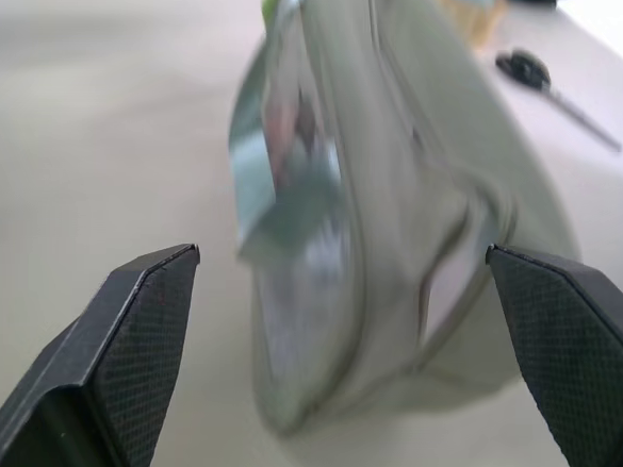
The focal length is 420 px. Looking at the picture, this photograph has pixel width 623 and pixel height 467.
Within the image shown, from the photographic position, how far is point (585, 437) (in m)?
0.068

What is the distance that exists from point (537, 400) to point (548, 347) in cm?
1.2

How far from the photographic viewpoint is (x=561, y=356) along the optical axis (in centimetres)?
7.4

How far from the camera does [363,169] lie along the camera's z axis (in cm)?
11.1

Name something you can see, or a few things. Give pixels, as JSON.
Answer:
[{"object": "pouch", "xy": [396, 217]}]

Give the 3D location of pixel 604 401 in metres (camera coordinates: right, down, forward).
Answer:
(0.045, 0.026, 0.064)

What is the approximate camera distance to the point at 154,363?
0.239 feet

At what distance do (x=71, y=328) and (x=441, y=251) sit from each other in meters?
0.085

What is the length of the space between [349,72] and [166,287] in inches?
3.22

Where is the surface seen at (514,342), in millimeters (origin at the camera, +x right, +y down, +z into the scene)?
(44, 24, 91)

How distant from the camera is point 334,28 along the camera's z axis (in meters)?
0.129

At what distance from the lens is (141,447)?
0.219 feet

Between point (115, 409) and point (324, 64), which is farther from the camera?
point (324, 64)

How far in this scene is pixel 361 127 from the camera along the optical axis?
0.382ft

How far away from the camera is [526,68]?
51.9 centimetres

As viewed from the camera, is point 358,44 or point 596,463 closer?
point 596,463

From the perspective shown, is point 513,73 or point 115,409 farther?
point 513,73

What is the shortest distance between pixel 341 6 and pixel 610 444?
128 mm
